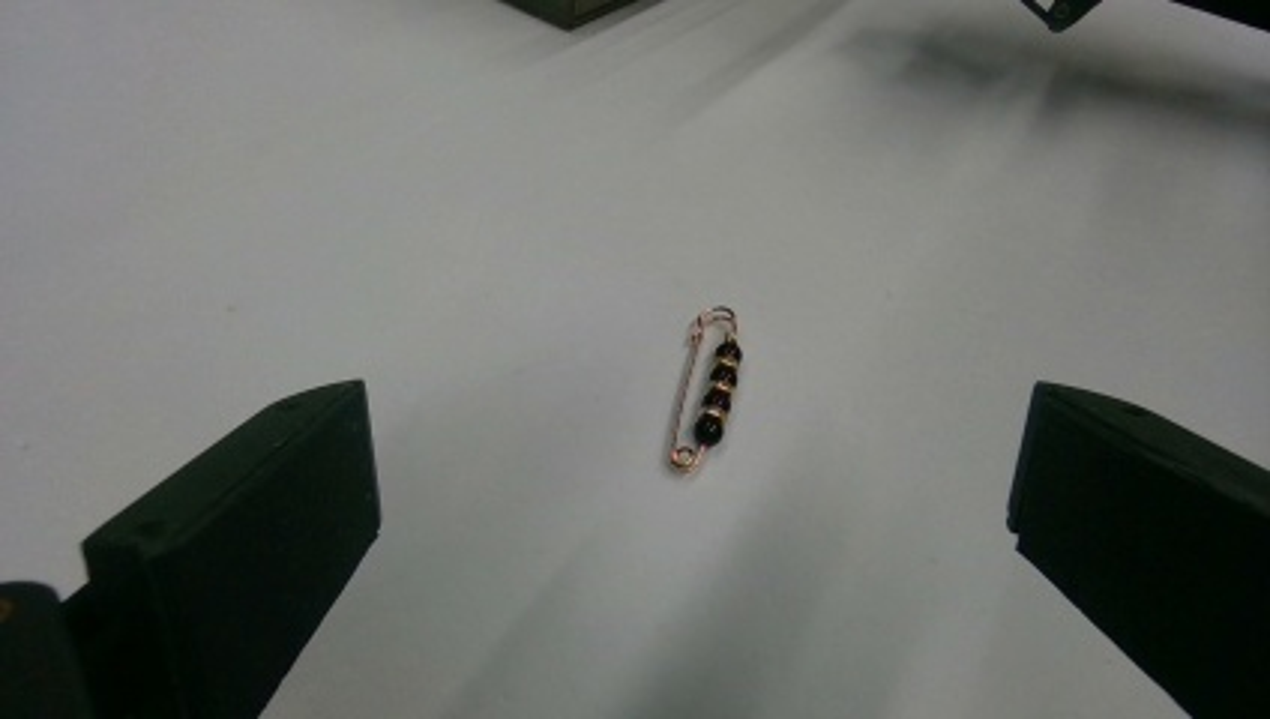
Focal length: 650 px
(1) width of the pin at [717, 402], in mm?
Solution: That'd be about 14 mm.
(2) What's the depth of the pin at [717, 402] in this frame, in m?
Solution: Close to 0.170 m.
